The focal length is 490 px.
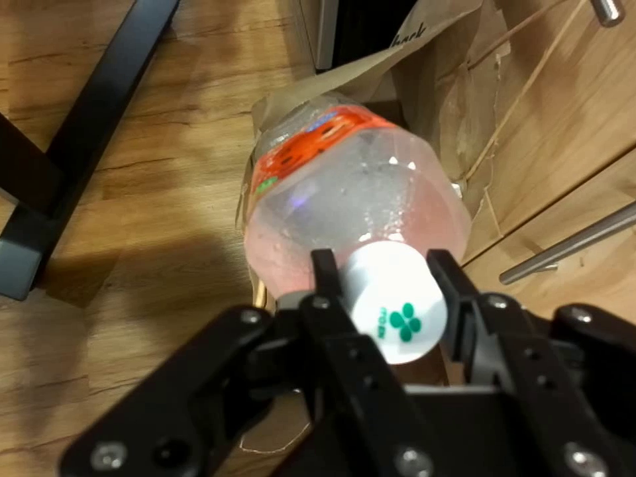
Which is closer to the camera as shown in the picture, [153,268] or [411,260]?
[411,260]

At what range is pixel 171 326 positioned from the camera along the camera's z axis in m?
0.825

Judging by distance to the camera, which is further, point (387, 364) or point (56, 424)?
point (56, 424)

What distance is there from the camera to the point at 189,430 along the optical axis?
0.085 m

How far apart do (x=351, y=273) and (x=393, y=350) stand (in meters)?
0.026

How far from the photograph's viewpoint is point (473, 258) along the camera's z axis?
564mm

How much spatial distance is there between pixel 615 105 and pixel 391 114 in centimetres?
36.1

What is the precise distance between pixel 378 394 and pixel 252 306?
0.046 m

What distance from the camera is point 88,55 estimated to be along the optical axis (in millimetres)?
960

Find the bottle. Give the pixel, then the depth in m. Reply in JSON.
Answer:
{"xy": [360, 178], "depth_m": 0.182}

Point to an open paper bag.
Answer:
(346, 75)

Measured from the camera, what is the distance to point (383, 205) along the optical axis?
178 millimetres

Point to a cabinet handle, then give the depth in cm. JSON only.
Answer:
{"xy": [598, 231], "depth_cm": 30.6}

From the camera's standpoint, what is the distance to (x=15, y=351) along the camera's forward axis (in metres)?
0.797

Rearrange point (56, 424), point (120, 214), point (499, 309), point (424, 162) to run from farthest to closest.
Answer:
1. point (120, 214)
2. point (56, 424)
3. point (424, 162)
4. point (499, 309)

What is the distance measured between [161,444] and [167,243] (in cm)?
82.3

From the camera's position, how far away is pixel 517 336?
0.107 m

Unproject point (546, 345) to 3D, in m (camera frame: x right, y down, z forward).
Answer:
(0.048, 0.022, 0.104)

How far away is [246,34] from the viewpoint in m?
0.998

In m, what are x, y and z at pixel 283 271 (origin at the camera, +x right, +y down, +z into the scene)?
(-0.014, 0.013, 0.192)
